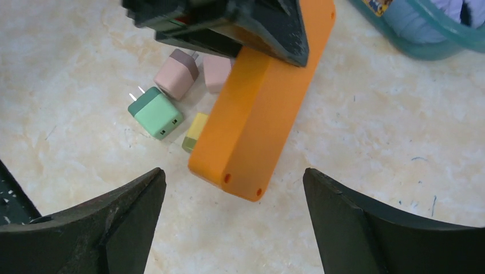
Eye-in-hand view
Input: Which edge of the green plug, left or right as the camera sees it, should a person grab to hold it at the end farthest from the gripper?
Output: left
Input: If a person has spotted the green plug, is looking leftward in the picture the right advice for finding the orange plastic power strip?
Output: no
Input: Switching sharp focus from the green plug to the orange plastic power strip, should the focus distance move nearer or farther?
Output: nearer
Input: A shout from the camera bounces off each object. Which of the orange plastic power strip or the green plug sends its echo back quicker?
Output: the orange plastic power strip
